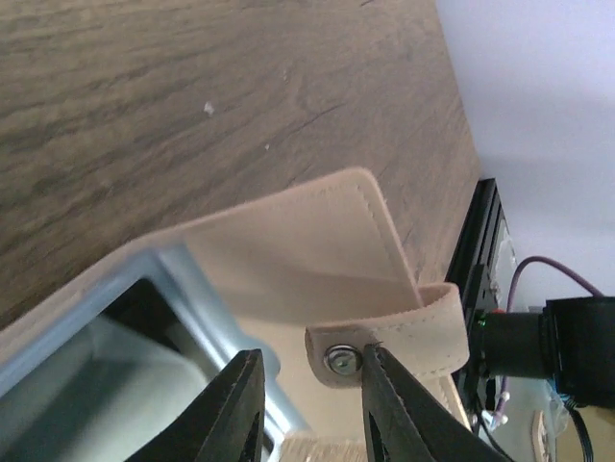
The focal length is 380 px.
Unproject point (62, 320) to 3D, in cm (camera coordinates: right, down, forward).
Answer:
(-6.7, 2.3, 10.0)

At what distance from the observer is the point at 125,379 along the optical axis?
0.11 meters

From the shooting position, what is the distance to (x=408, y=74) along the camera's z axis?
35.8 centimetres

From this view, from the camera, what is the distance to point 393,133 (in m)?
0.31

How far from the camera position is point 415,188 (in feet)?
1.09

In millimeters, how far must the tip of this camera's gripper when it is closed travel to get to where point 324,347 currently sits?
6

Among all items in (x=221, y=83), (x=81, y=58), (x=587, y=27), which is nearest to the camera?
(x=81, y=58)

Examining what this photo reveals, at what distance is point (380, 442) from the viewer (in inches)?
3.15

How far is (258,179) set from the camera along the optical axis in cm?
17.7

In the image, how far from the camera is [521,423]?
0.52m

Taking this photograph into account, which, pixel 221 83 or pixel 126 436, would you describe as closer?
pixel 126 436

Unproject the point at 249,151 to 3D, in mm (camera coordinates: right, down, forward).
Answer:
(-29, -38, 174)

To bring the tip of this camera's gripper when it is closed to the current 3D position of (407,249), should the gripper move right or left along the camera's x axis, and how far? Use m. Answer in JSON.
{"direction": "right", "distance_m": 0.077}

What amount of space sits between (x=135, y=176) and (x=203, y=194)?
0.03 m

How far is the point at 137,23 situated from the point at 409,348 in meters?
0.14

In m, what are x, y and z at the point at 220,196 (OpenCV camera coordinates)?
(-0.038, -0.016, 0.157)

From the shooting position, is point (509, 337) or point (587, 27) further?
point (587, 27)

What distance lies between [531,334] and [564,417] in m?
0.59

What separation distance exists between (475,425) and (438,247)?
0.16 meters

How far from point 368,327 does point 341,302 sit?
19 mm

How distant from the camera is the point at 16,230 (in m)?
0.10

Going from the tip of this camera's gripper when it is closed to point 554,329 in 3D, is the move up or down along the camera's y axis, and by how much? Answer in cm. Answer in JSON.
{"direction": "down", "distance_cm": 4.7}

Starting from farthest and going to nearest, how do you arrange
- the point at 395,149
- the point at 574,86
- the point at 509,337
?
the point at 574,86, the point at 509,337, the point at 395,149

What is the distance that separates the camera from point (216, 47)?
166mm

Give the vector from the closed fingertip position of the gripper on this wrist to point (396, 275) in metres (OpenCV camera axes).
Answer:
(0.022, -0.024, 0.006)

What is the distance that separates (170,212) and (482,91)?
1.757 ft

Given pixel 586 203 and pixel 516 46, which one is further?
pixel 586 203
